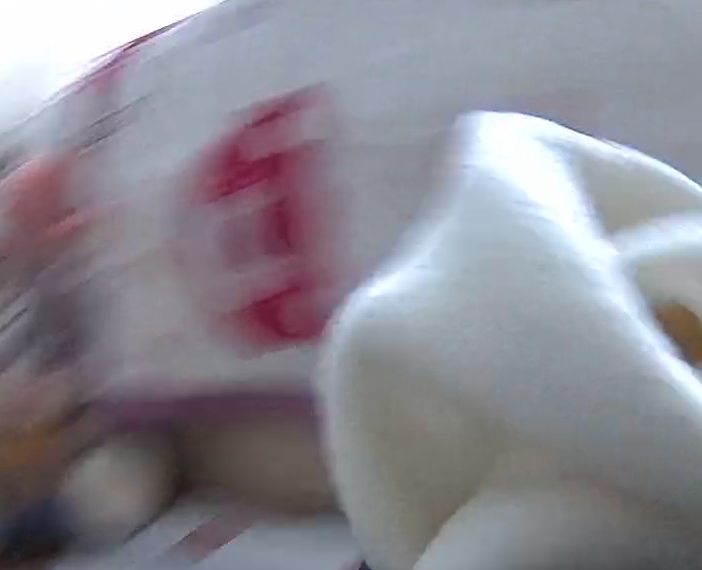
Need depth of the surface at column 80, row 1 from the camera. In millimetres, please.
1320 millimetres.

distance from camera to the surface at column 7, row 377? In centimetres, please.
78.4 centimetres.

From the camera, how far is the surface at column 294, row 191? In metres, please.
0.650 metres.

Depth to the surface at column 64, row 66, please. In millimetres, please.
1278 millimetres.

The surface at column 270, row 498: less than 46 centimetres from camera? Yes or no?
No.

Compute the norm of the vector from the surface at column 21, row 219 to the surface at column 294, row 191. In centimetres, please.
35.7 centimetres.

